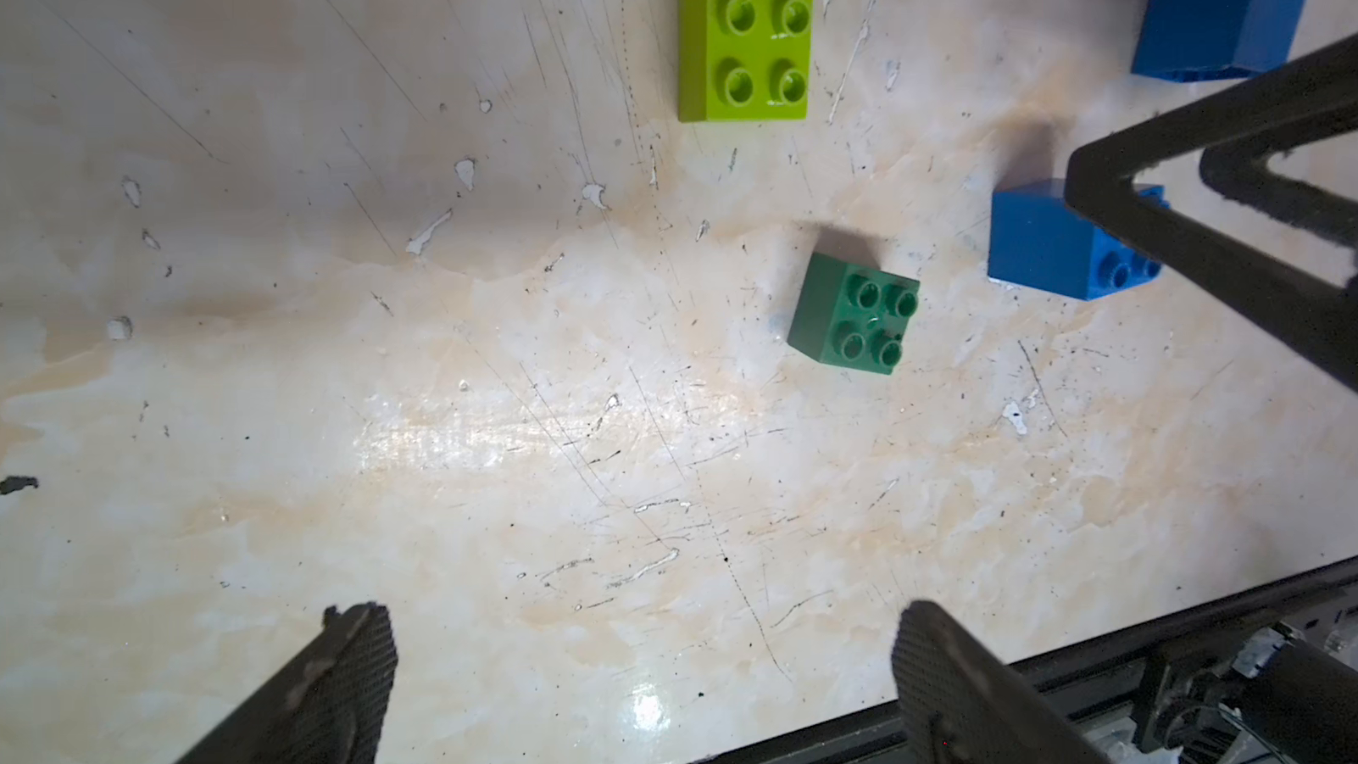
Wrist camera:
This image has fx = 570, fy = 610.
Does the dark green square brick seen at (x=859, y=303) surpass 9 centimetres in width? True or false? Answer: False.
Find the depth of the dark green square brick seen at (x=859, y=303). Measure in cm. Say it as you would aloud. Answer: Eighteen centimetres.
